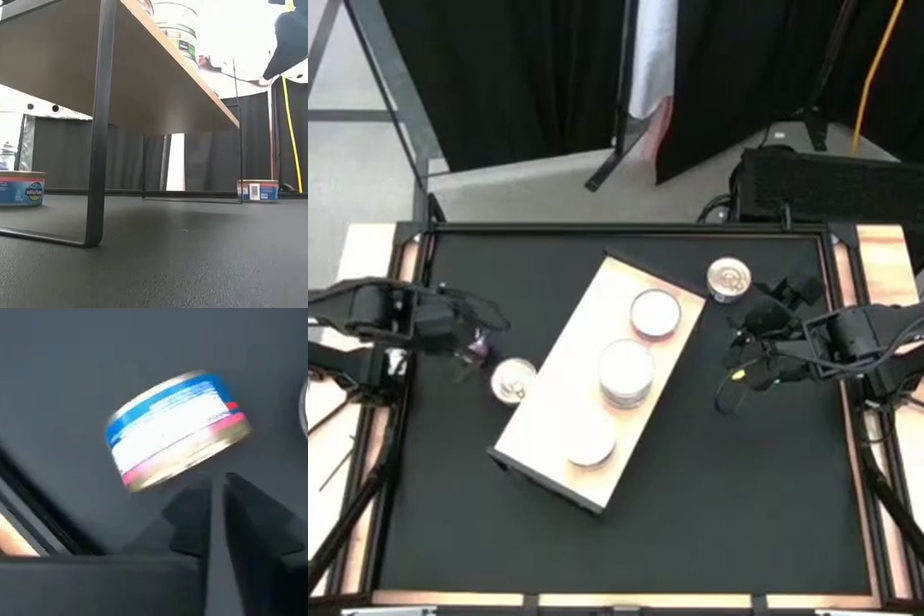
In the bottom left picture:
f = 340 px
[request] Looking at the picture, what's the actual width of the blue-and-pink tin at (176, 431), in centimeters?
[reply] 4.7 cm
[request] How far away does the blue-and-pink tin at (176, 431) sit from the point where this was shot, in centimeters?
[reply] 17.2 cm
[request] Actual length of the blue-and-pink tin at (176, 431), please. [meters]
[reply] 0.074 m
